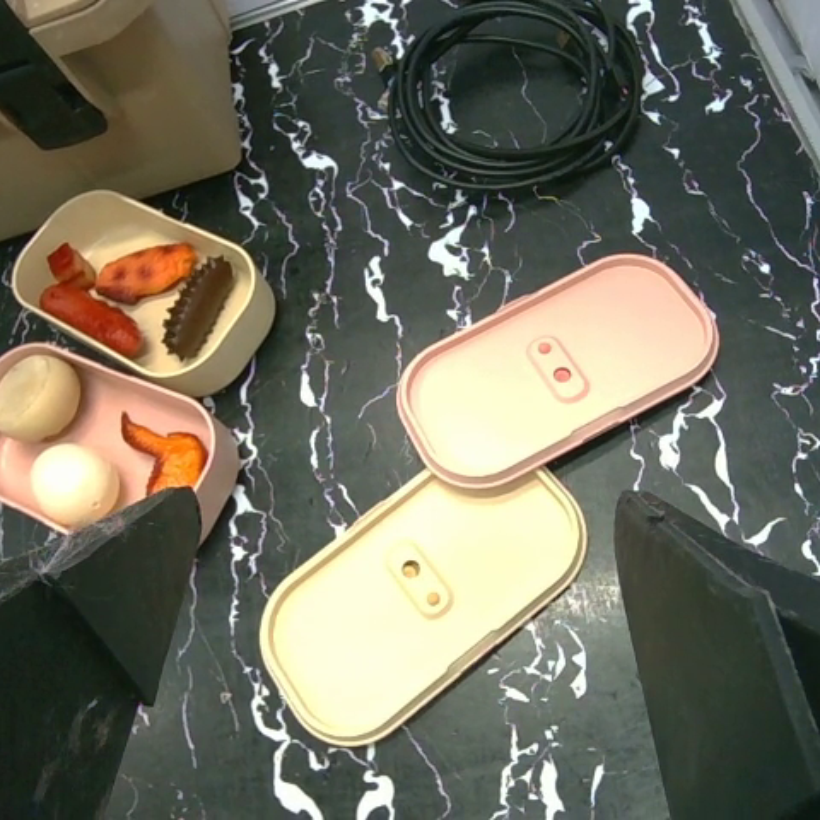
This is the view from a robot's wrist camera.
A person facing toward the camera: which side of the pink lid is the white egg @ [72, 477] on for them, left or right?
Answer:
right
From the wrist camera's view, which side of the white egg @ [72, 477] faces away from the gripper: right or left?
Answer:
left
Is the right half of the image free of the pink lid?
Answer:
no
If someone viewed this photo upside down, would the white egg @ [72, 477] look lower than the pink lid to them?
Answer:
no
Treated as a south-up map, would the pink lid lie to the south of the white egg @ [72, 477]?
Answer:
yes
